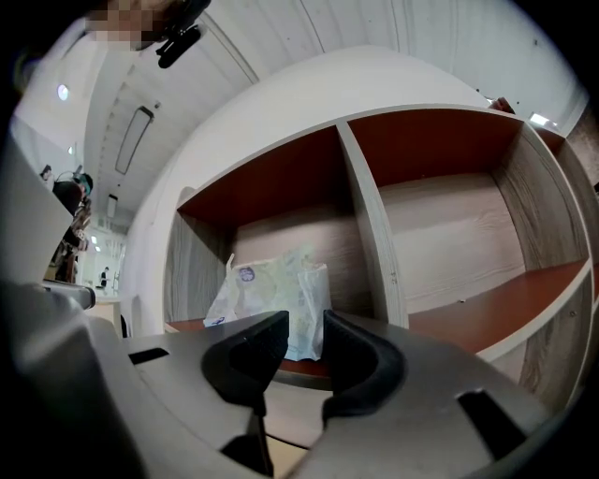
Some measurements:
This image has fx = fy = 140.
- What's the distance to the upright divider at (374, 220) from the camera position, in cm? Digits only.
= 8.4
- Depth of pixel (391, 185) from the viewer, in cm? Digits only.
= 20.7
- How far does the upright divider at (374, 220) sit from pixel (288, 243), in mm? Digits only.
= 187
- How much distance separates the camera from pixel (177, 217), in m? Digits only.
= 0.216
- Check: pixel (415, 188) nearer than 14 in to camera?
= yes
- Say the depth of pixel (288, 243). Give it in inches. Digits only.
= 10.1
